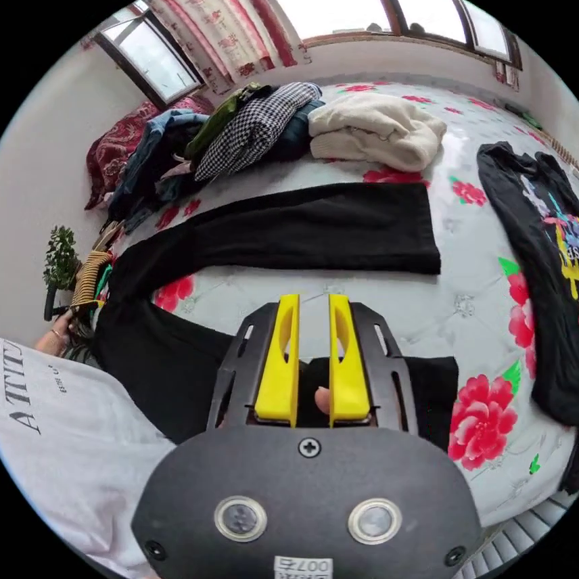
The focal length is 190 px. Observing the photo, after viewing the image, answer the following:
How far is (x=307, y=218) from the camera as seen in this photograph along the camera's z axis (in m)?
0.34

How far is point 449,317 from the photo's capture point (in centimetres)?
21.2

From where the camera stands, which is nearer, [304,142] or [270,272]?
[270,272]

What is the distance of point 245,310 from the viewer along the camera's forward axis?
33.9 centimetres

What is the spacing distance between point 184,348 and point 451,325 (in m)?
0.47

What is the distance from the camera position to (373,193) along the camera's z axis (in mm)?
329

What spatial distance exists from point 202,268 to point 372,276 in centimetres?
37.2

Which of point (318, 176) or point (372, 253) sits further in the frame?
point (318, 176)

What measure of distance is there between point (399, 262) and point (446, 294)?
0.295ft

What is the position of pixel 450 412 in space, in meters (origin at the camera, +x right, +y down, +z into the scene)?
(0.209, 0.161, 0.159)

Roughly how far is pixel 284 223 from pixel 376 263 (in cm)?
18.3

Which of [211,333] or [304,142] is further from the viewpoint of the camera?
[304,142]

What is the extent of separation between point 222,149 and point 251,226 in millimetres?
299

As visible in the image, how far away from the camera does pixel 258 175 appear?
538 millimetres

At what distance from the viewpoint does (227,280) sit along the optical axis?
386 millimetres

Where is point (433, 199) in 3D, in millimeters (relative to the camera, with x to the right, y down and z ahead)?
(288, -189, 294)

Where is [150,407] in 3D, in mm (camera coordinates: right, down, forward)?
(-336, 268, 329)

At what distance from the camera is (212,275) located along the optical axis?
41.0 cm

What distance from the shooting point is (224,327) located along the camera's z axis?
344mm

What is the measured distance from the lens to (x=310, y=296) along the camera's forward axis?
304 millimetres

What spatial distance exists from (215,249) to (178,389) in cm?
29.9
